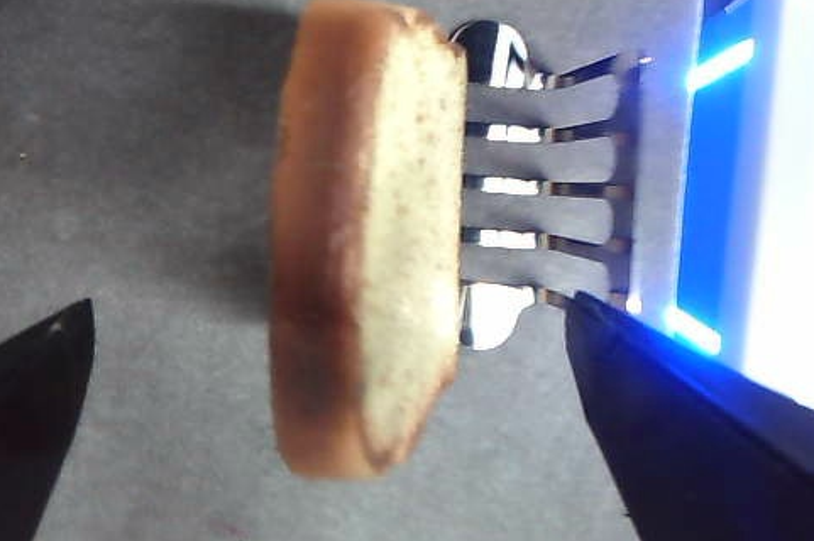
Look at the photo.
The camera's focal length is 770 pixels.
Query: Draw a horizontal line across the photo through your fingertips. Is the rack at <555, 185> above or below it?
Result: Above.
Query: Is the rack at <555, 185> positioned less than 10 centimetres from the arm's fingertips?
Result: No.
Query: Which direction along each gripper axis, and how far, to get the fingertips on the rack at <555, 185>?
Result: Right by 7.9 centimetres, down by 3.1 centimetres and forward by 14.9 centimetres.
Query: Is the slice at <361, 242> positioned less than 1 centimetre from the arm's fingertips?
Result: No.
